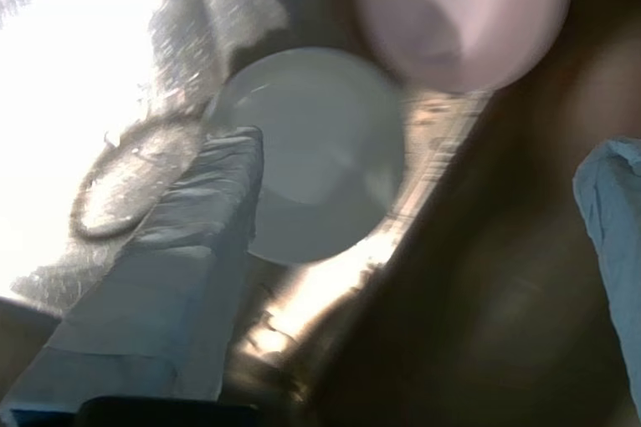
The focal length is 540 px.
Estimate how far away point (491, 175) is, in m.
0.338
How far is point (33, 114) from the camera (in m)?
0.309
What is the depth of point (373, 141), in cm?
37.4
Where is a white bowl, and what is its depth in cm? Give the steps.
Location: (313, 94)
Opposite edges: (283, 52), (350, 245)
Size in the image = sqrt((350 - 283)^2 + (245 - 52)^2) = 204 px
Actual size: about 13.8 cm
Depth = focal length * actual size / size in the image = 540 * 13.8 / 204 = 36.5 cm
